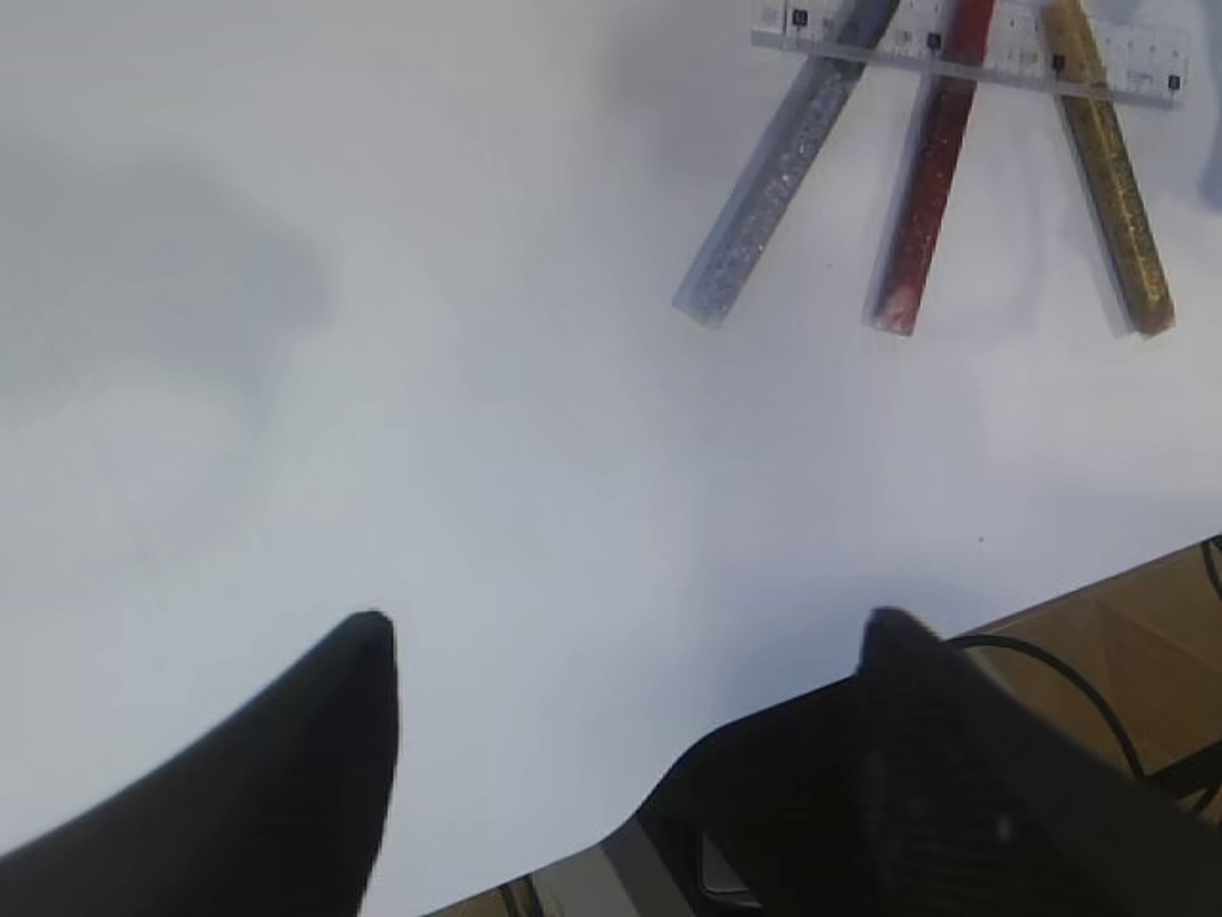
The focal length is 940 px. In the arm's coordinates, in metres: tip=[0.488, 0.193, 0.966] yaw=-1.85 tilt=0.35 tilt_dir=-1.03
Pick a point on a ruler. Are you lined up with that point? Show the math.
Ruler: pixel (1142, 56)
Spot straight below the gripper: (476, 458)
Error right in the picture ≈ 0.244 m
Error up in the picture ≈ 0.143 m
Picture right, in the arm's axes = (cos(yaw), sin(yaw)) = (cos(-1.85), sin(-1.85)) = (-0.276, -0.961)
Picture up, in the arm's axes = (-sin(yaw), cos(yaw)) = (0.961, -0.276)
Move = error right · picture right + error up · picture up = 0.244 · (-0.276, -0.961) + 0.143 · (0.961, -0.276) = (0.070, -0.274) m
Goal = tip + move = (0.488, 0.193) + (0.070, -0.274) = (0.558, -0.081) m
Distance to move = √(0.070² + (-0.274)²) = 0.283 m
Lined up (within 0.02 m)? 0.283 ≥ 0.02, so no
